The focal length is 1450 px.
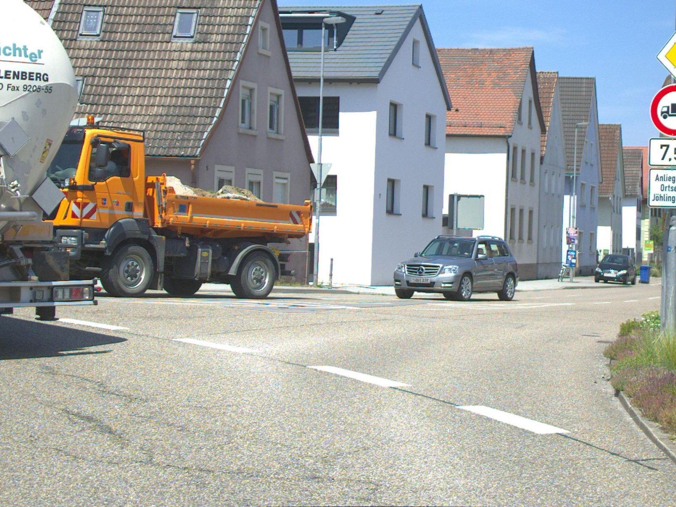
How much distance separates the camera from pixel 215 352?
15.6 m

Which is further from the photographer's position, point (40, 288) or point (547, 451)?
point (40, 288)

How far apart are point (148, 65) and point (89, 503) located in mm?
32765

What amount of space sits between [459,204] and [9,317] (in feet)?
171

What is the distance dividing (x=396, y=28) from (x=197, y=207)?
1026 inches

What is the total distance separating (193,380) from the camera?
43.4ft

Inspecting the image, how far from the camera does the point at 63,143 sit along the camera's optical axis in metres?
14.5

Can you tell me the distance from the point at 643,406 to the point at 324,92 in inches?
1496

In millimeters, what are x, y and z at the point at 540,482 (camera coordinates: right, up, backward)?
(1187, -1336, -8493)

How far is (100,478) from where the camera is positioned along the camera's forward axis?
8545 millimetres

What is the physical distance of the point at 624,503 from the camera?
788cm

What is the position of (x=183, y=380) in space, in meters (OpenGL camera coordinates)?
(-1.41, -1.15, -13.21)

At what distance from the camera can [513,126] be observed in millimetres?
66858

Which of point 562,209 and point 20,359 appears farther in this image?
point 562,209

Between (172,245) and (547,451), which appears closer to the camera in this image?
(547,451)

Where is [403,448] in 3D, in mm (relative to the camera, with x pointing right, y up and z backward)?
(438, -1294, -9704)

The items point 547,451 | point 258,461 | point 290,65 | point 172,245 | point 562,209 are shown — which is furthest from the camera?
point 562,209

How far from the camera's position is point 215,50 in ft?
130

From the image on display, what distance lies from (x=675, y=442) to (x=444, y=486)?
90.0 inches

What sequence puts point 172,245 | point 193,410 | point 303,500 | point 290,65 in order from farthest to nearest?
1. point 290,65
2. point 172,245
3. point 193,410
4. point 303,500

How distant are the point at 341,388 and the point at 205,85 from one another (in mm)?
27118

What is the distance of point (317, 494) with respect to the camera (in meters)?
8.11

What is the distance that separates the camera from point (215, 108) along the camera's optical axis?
3853 cm
